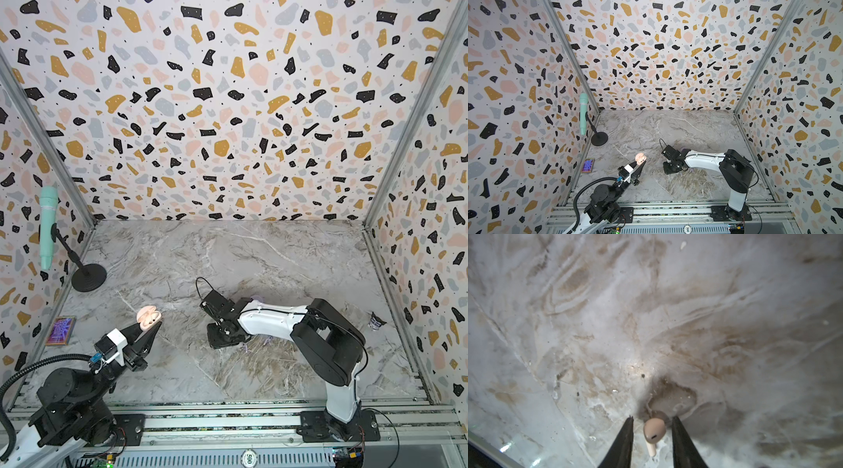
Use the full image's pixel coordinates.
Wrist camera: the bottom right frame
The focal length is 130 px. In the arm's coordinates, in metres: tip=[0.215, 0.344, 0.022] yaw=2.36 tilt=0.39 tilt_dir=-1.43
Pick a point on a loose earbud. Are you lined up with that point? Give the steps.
Loose earbud: at (654, 431)
Going straight down, the gripper lands at: (651, 424)
Offset right in the picture ≈ 0.002 m
Offset up in the picture ≈ -0.004 m
Picture right, in the arm's axes = (cos(yaw), sin(yaw)) = (cos(2.36), sin(2.36)) = (-0.710, 0.704)
Picture up, in the arm's axes = (-sin(yaw), cos(yaw)) = (-0.704, -0.710)
Move = offset right × picture right + offset up × picture up = 0.002 × (-0.710, 0.704) + (-0.004) × (-0.704, -0.710) = (0.001, 0.004) m
New position = tip + move = (0.215, 0.344) + (0.001, 0.004) = (0.216, 0.348) m
Distance to move = √(0.001² + 0.004²) = 0.004 m
Lined up (within 0.02 m)? 0.004 < 0.02, so yes
